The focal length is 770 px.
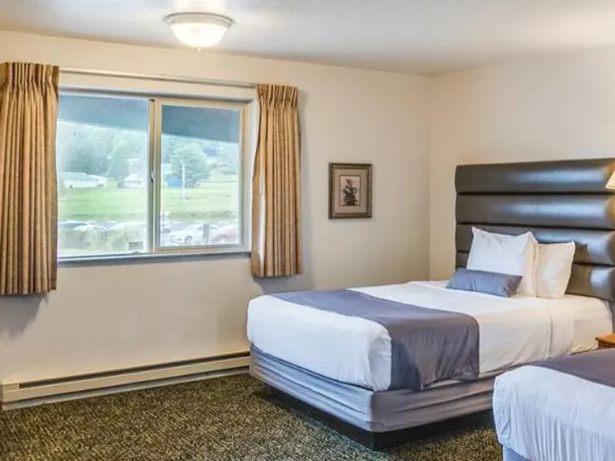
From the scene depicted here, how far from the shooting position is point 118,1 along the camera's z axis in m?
4.38

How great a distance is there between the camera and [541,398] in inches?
113

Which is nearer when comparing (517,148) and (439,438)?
(439,438)

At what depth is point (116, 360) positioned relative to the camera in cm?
561

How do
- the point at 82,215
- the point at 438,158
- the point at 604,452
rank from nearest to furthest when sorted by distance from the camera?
the point at 604,452
the point at 82,215
the point at 438,158

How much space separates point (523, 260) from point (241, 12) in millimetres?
2465

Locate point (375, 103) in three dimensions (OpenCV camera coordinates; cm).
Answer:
(59, -105, 665)

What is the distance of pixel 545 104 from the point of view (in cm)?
568

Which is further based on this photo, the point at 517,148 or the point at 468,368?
the point at 517,148

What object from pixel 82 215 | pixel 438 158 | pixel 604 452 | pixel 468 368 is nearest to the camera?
pixel 604 452

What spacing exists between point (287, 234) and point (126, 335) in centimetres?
141

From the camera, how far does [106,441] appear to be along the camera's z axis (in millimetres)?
4469

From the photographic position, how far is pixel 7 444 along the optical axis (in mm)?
4483

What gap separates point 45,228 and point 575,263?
3549 mm

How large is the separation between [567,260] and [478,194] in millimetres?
1107

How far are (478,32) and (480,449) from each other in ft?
8.52

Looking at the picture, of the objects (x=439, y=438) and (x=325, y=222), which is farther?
(x=325, y=222)

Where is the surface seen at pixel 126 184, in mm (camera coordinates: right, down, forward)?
(-1288, -316, 5847)

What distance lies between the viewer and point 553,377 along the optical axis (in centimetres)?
290

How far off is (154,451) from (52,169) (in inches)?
80.2

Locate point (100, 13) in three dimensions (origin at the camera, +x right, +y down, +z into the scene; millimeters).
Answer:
(-1145, -1203, 4680)

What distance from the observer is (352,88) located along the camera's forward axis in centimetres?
653

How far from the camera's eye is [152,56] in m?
5.72
